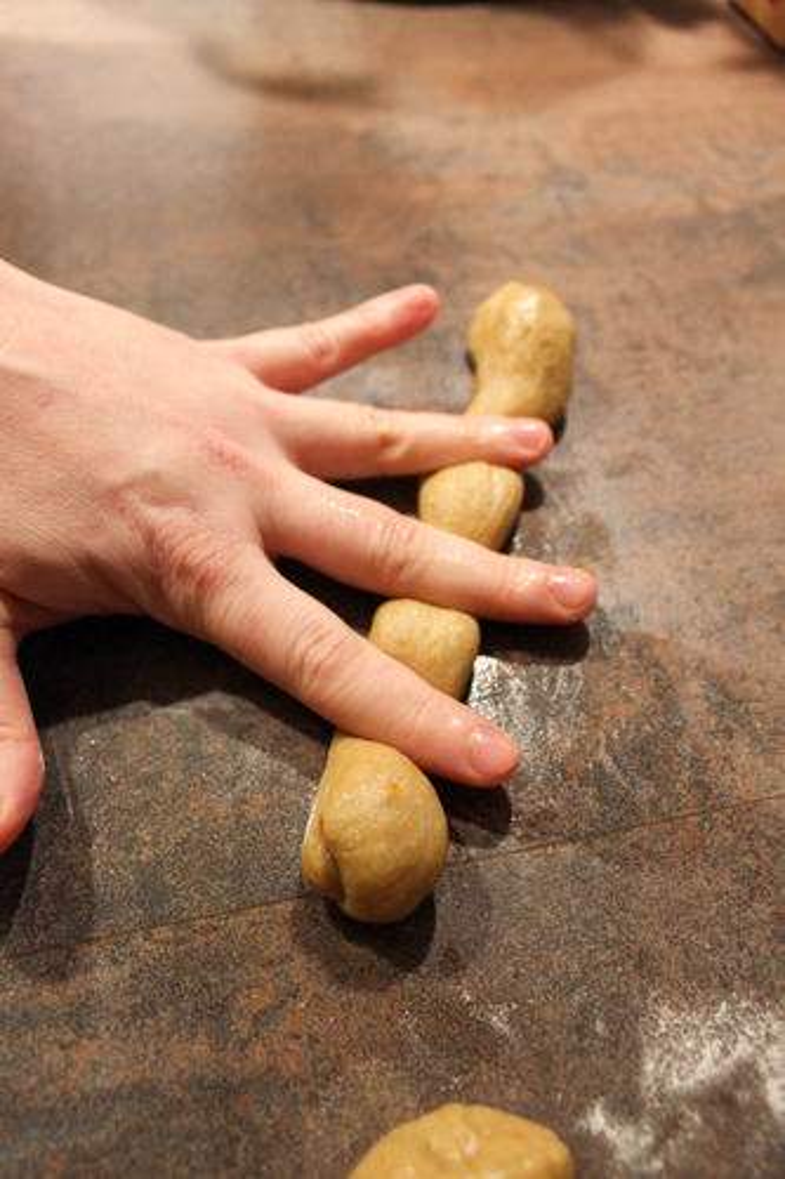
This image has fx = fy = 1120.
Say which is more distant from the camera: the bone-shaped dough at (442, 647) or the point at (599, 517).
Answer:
The point at (599, 517) is further.
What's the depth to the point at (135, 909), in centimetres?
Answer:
Close to 24.4 cm.
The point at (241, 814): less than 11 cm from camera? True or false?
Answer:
false
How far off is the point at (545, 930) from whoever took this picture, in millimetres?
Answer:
The camera is 242 mm from the point at (545, 930).
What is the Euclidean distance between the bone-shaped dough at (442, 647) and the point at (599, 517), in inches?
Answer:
I'd say 3.0 in.
